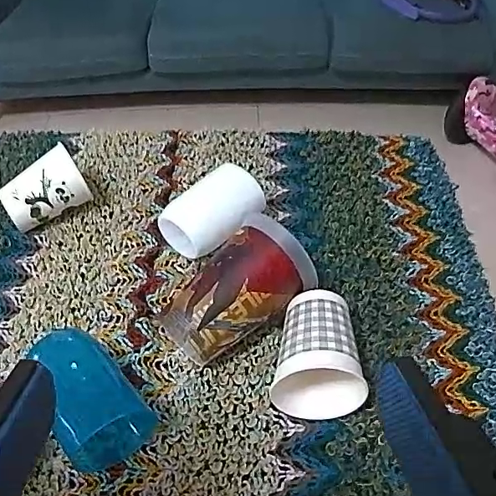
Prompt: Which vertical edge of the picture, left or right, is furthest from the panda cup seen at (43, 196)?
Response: right

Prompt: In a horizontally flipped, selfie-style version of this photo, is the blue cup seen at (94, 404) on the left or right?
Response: right

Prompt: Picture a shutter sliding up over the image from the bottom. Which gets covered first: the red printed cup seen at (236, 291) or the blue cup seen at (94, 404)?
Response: the blue cup

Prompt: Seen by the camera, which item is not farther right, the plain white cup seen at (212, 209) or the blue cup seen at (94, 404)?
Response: the blue cup

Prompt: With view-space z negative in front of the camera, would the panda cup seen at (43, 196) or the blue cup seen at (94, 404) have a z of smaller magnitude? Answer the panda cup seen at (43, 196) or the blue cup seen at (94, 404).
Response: the blue cup

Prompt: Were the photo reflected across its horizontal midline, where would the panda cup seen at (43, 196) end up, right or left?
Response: left

